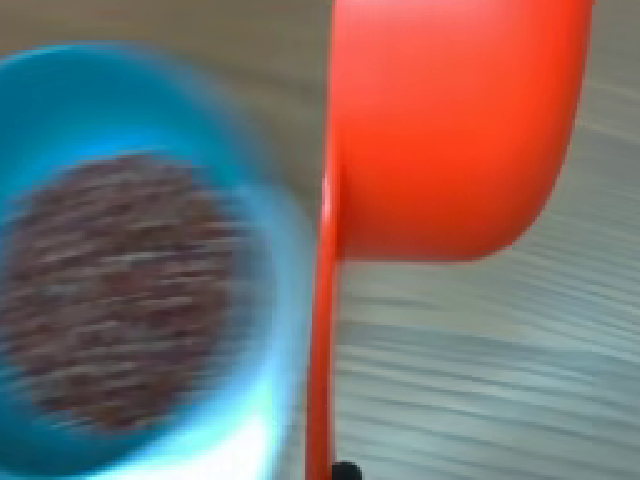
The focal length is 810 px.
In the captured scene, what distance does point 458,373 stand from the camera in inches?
14.21

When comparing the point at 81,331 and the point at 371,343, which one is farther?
the point at 371,343

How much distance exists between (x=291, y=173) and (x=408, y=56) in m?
0.301

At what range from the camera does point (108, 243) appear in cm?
35.2

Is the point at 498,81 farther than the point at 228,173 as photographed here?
No

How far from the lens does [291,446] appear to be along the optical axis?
0.367 m

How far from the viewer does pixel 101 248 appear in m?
0.352

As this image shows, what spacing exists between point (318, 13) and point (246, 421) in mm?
208

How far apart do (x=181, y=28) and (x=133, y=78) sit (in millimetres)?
123

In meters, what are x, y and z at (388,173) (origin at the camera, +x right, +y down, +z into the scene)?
(0.009, -0.008, 0.106)

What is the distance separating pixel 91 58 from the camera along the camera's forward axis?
319 mm

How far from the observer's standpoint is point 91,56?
1.042 feet

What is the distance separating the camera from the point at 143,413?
1.089ft

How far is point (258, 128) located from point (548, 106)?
313 mm

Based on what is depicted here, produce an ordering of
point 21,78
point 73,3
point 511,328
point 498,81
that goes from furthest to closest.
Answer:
1. point 73,3
2. point 511,328
3. point 21,78
4. point 498,81

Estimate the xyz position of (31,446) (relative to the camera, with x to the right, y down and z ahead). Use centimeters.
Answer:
(-11.6, 8.3, 32.4)

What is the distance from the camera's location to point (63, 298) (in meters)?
0.349

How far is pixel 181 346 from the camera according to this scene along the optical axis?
1.102 feet

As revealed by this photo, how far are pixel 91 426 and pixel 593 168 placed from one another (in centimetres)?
24.9

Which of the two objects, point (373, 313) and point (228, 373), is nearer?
point (228, 373)

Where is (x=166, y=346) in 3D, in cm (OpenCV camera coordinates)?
(-6.3, 4.4, 33.7)

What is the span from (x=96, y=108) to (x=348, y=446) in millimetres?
184

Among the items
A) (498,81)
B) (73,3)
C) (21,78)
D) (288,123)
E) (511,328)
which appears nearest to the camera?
(498,81)
